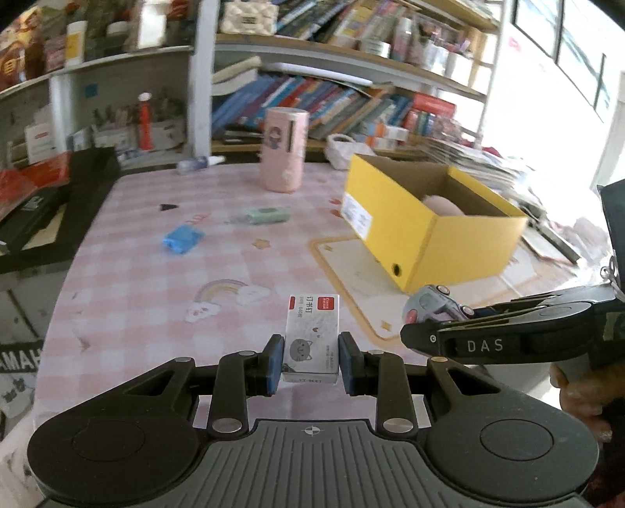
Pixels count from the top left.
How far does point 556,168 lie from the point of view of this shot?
around 161.1 centimeters
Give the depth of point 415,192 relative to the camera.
around 53.3 centimeters
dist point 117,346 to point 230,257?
around 18.9 centimeters
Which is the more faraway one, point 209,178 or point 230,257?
point 209,178
